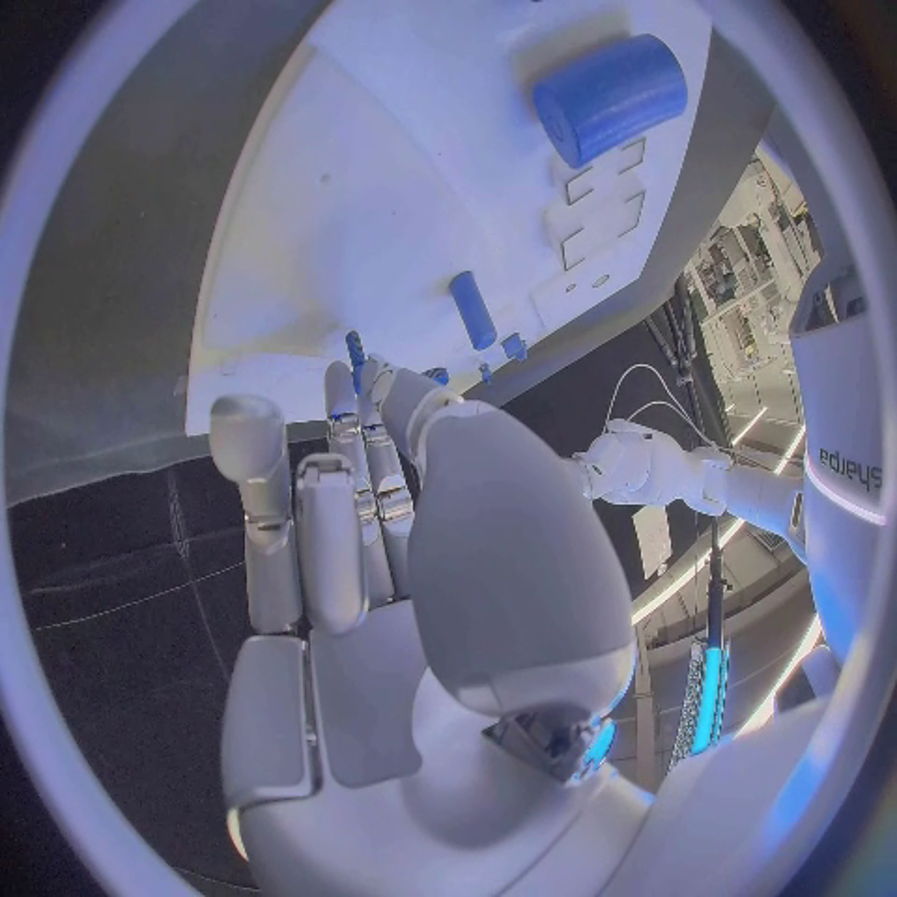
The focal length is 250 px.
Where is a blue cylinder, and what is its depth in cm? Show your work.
Position in the image: (466, 290)
Endpoints: (459, 276), (488, 347)
Size in the image = √((488 - 459)² + (347 - 276)²) = 77 px
Actual size ≈ 4.1 cm
Depth = focal length × actual size / size in the image = 250 × 4.1 / 77 = 13.3 cm
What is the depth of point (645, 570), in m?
0.946
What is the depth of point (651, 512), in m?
0.935
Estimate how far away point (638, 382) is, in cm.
61.9
